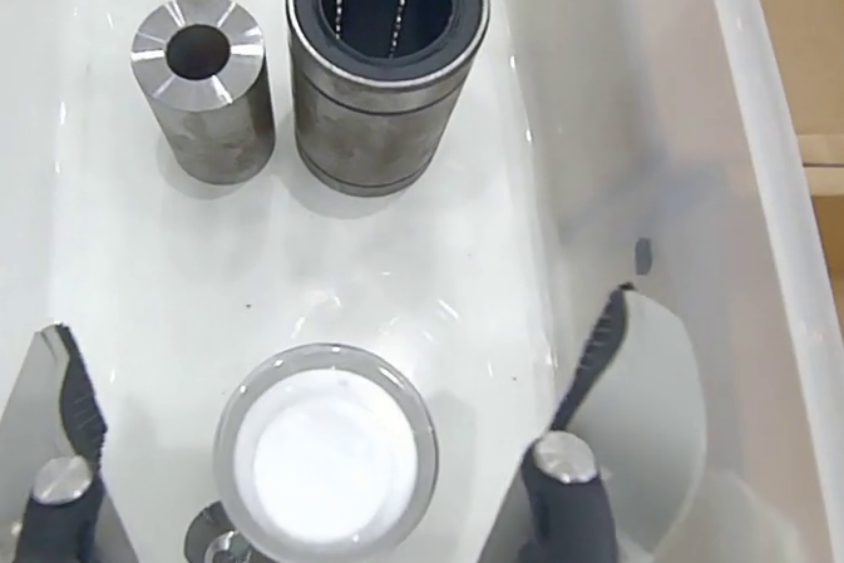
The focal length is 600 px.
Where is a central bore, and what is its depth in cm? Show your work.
Pixel: (196, 49)
Edges: (164, 52), (230, 52)
Size in pixels = 230 − 164 = 66 px
Real size ≈ 1.8 cm
Distance from the camera = focal length × real size ÷ size in pixels = 600 × 1.8 ÷ 66 = 16.4 cm
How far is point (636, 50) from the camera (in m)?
0.152
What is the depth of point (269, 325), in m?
0.204
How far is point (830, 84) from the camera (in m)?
0.221
